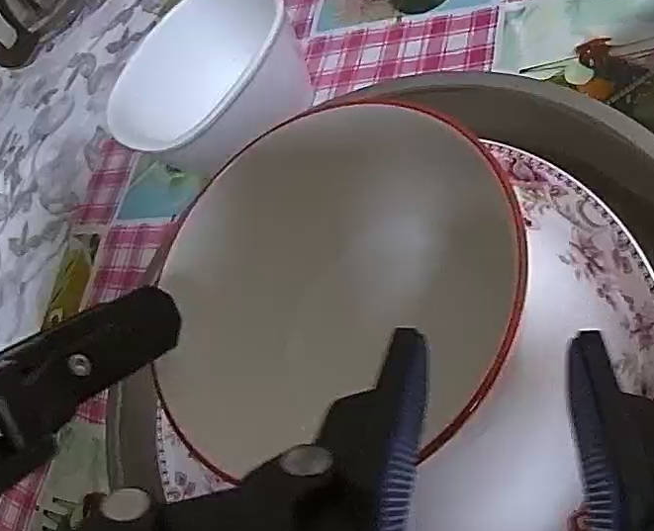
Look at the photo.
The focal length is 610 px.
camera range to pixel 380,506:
3.1 inches
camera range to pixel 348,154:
7.2 inches
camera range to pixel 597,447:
3.3 inches
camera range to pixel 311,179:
7.5 inches
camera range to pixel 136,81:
13.3 inches
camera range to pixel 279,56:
11.2 inches
